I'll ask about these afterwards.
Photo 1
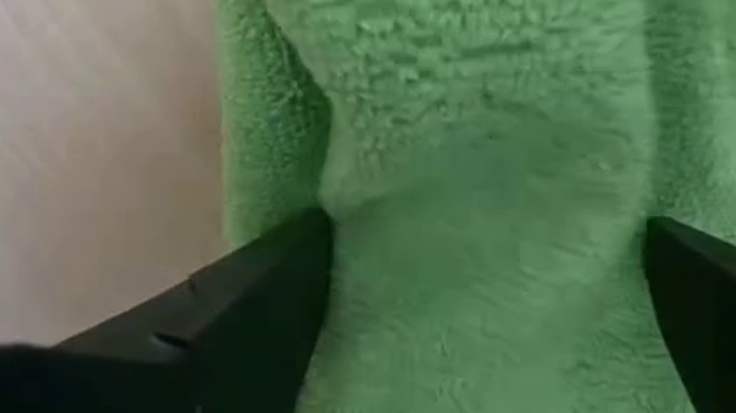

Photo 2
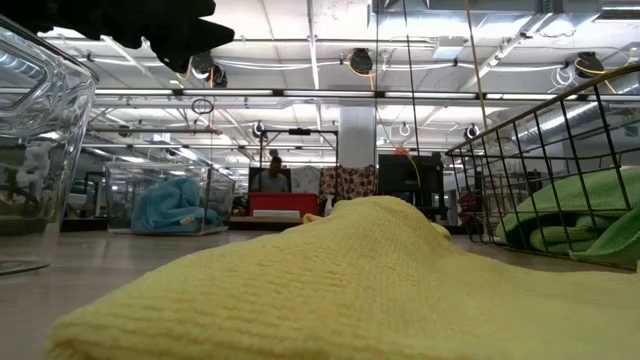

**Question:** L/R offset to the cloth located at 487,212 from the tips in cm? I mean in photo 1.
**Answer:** Left by 0.2cm.

